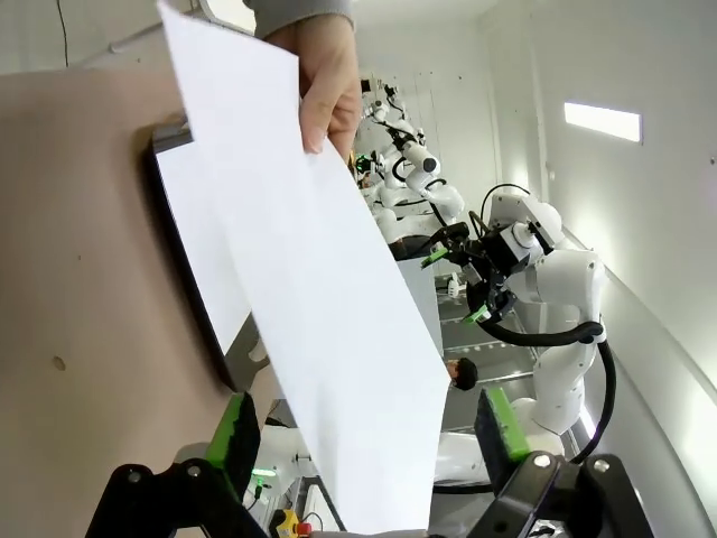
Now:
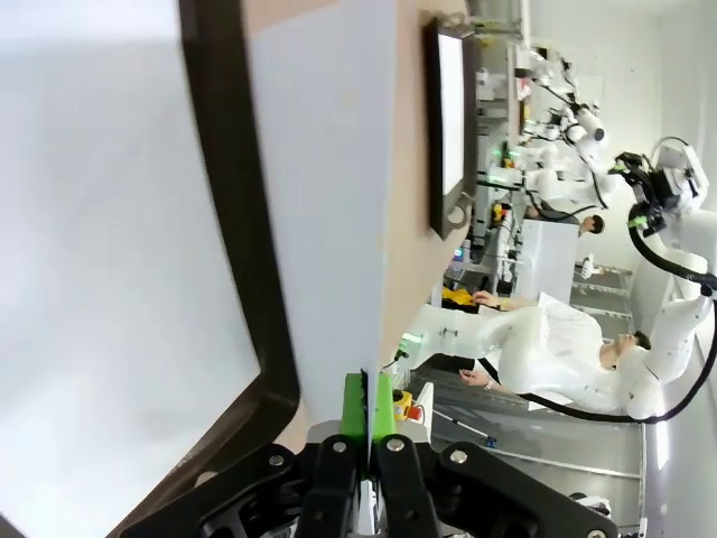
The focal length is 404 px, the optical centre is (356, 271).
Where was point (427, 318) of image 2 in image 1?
[272, 451]
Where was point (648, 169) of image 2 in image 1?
[479, 234]
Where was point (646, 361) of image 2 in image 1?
[536, 418]
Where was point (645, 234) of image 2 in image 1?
[493, 322]
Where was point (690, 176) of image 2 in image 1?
[536, 231]
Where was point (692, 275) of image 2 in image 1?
[563, 337]
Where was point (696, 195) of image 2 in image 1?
[549, 251]
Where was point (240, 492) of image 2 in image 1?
on the gripper
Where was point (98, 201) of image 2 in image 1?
out of view
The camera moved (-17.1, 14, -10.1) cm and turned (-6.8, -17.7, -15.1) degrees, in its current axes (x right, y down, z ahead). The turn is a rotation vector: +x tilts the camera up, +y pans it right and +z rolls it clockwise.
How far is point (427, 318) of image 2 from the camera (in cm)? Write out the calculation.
In image 1: (272, 451)
Lens distortion: too large to triangulate
Depth by eye: about 95.3 cm
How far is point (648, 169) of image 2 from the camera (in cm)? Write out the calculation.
In image 1: (479, 234)
Lens distortion: too large to triangulate
Depth by eye: about 58.0 cm
